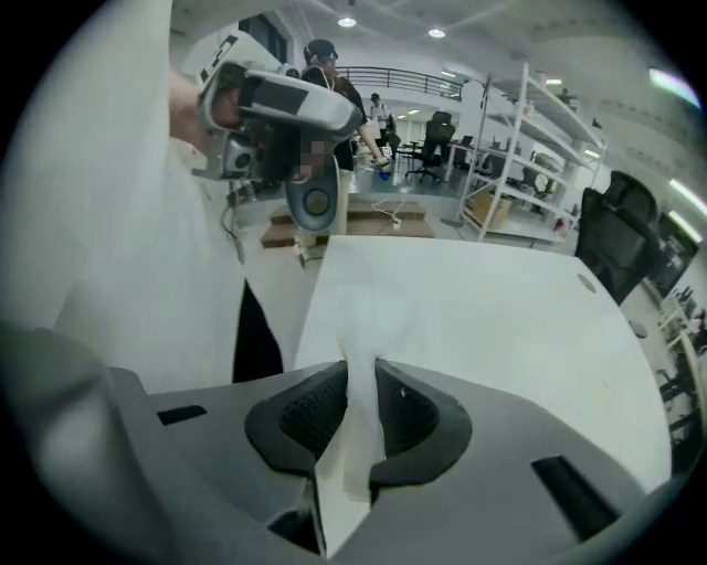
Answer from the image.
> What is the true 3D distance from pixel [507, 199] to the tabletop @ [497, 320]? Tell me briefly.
The 3D distance between pixel [507, 199] and the tabletop @ [497, 320] comes to 2.11 m.
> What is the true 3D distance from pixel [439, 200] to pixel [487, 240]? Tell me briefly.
The 3D distance between pixel [439, 200] and pixel [487, 240] comes to 0.86 m.
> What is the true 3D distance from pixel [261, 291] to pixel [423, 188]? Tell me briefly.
The 3D distance between pixel [261, 291] and pixel [423, 188] comes to 2.64 m.
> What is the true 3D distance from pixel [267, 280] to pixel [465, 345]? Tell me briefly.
The 3D distance between pixel [267, 280] and pixel [465, 345] comes to 1.53 m.
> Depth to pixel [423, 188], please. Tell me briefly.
Along the camera's viewing axis, pixel [423, 188] is 2.35 m out.
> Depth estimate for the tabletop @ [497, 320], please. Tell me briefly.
Looking through the camera, the tabletop @ [497, 320] is about 0.14 m away.
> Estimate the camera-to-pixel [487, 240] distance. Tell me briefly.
The z-distance from the camera to pixel [487, 240] is 1.73 m.
